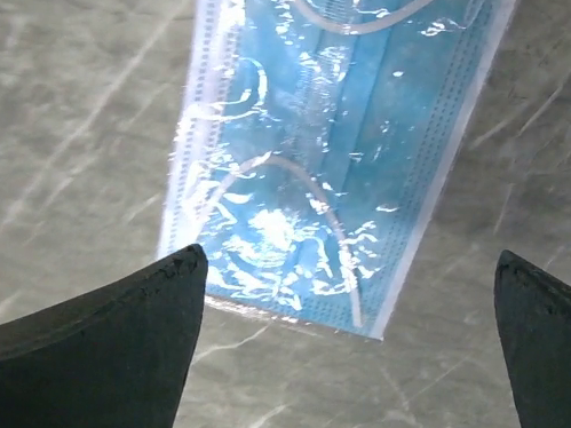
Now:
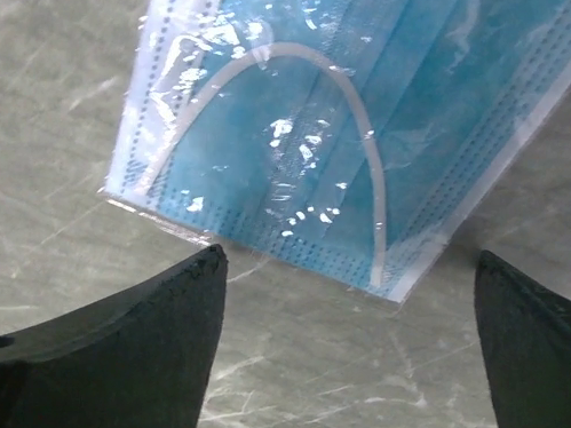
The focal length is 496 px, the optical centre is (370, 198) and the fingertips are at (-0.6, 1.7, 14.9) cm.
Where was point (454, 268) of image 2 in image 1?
[417, 304]
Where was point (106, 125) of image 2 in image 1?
[152, 228]
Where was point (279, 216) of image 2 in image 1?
[278, 279]
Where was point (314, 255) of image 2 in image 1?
[307, 307]
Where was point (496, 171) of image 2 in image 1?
[423, 222]
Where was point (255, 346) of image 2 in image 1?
[277, 396]
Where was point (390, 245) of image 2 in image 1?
[362, 290]
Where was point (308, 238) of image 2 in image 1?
[301, 293]
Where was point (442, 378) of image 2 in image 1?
[433, 407]
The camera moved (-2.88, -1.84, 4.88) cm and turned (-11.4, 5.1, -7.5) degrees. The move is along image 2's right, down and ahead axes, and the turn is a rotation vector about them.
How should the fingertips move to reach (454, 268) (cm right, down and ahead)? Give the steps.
Same point in image 1: (417, 304)
Lens distortion: small
With the camera's turn undone = (417, 304) rotated by (11.4, -5.1, 7.5) degrees = (365, 206)
Parallax in x = 365 - 454 = -89 px
Pixels from centre = 365 - 370 = -5 px
Depth = (focal length * move right - pixels from centre * move ahead) / parallax = (496 * (-2.88) - (-5) * 4.88) / (-89) = (-1428.48 - (-24.4)) / (-89) = -1404.08 / (-89) = 15.8 cm
Right of the camera = (x - centre x) * depth / focal length = (454 - 370) * 15.8 / 496 = 2.7 cm
Down from the camera = (y - centre y) * depth / focal length = (268 - 198) * 15.8 / 496 = 2.2 cm
From the fingertips = (right, down, depth) - fingertips = (2.7, 2.2, 15.8) - (-0.6, 1.7, 14.9) = (3.3, 0.5, 0.9) cm
Between the fingers? maybe
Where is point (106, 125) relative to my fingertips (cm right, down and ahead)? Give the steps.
Same point in image 1: (152, 228)
Lens distortion: small
With the camera's turn undone = (152, 228) rotated by (11.4, -5.1, 7.5) degrees = (98, 94)
Parallax in y = 94 - 125 = -31 px
Pixels from centre = 94 - 198 = -104 px
Depth = (focal length * move down - pixels from centre * move ahead) / parallax = (496 * (-1.84) - (-104) * 4.88) / (-31) = (-912.64 - (-507.52)) / (-31) = -405.12 / (-31) = 13.1 cm
Right of the camera = (x - centre x) * depth / focal length = (106 - 370) * 13.1 / 496 = -7.0 cm
Down from the camera = (y - centre y) * depth / focal length = (125 - 198) * 13.1 / 496 = -1.9 cm
From the fingertips = (right, down, depth) - fingertips = (-7.0, -1.9, 13.1) - (-0.6, 1.7, 14.9) = (-6.4, -3.6, -1.8) cm
Between the fingers? no
